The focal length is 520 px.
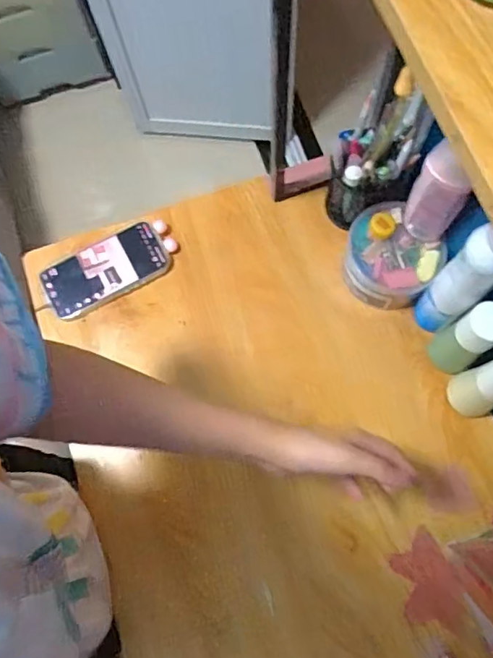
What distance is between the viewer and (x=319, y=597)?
618mm

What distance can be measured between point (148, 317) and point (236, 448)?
0.325m

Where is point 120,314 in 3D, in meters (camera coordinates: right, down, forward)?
(-0.170, -0.020, 0.711)

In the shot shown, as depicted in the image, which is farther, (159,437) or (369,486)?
(369,486)

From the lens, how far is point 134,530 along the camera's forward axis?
0.661m

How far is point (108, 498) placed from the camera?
66.5 centimetres

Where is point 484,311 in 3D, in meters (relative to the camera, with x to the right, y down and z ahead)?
(0.255, -0.019, 0.555)

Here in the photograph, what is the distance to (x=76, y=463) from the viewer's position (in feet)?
2.192

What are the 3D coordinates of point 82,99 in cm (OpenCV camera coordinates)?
(-59.2, -82.6, 190.7)

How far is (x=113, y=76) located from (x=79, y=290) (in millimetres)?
1473

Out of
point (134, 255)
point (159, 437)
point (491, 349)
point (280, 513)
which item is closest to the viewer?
point (159, 437)

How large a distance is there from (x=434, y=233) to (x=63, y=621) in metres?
0.541

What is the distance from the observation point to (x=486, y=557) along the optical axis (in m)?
0.575

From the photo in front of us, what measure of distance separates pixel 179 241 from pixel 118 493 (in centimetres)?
34.6

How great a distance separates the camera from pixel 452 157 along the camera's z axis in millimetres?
499

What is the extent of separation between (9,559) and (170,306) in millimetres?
482

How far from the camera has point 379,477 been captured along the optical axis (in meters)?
0.446

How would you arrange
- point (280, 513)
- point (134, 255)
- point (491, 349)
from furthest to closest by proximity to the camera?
point (134, 255) → point (280, 513) → point (491, 349)

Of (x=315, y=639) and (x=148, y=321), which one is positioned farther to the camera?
(x=148, y=321)

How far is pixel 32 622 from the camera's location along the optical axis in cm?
26.5

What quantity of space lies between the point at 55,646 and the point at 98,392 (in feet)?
0.585

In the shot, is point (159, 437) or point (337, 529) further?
point (337, 529)

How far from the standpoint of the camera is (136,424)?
0.423 meters
